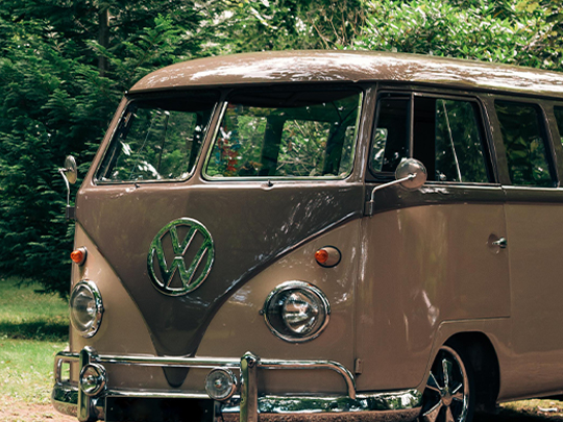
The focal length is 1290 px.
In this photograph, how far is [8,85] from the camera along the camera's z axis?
52.5 feet

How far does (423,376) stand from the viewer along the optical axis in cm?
771

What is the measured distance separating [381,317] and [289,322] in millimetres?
542

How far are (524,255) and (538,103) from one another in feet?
3.60

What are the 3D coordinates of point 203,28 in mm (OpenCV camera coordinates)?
(-991, -2326, 16547)

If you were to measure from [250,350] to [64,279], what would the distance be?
9271 millimetres

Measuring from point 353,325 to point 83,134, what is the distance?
9358 mm

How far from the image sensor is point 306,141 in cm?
796

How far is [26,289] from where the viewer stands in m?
26.2

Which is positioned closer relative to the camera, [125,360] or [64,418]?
[125,360]

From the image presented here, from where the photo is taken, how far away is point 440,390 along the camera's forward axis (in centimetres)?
809

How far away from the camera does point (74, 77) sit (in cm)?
1597

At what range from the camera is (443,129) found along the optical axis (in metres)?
8.10

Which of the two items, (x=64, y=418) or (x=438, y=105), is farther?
(x=64, y=418)

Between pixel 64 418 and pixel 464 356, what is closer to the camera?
pixel 464 356

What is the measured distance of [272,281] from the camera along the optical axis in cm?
752

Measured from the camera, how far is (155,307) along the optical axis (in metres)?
7.76

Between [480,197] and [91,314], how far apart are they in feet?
8.40

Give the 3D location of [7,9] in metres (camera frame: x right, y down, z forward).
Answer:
(-3.47, -2.55, 16.48)

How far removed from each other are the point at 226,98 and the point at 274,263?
3.97 feet

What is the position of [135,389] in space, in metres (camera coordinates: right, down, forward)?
(-0.88, 1.07, 7.74)
